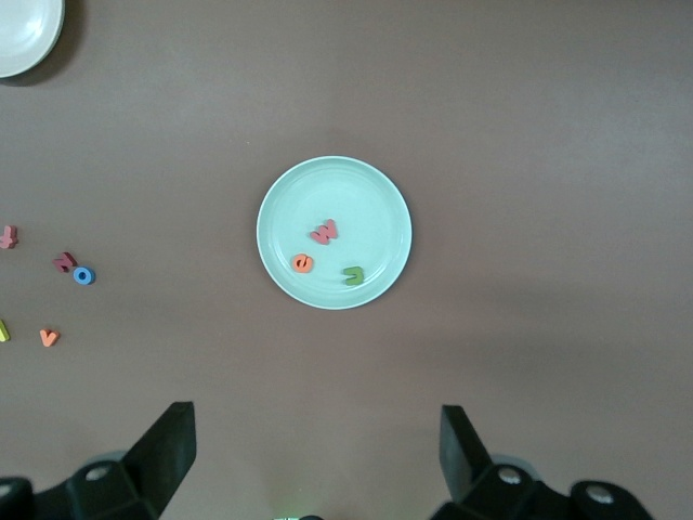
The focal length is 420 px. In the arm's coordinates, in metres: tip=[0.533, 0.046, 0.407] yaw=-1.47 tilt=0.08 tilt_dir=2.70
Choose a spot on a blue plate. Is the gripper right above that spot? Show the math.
Blue plate: pixel (340, 190)
Where the gripper would land: (350, 249)
Gap right in the picture ≈ -0.012 m
Gap up in the picture ≈ 0.080 m
Picture right, in the arm's axes = (cos(yaw), sin(yaw)) = (cos(-1.47), sin(-1.47)) = (0.101, -0.995)
Picture up, in the arm's axes = (-sin(yaw), cos(yaw)) = (0.995, 0.101)
Move = gap right * picture right + gap up * picture up = -0.012 * (0.101, -0.995) + 0.080 * (0.995, 0.101) = (0.078, 0.020) m
Goal = tip + move = (0.533, 0.046) + (0.078, 0.020) = (0.611, 0.066) m
Length of the move = sqrt(0.078^2 + 0.020^2) = 0.081 m
Lined up (within 0.02 m)? 0.081 >= 0.02, so no
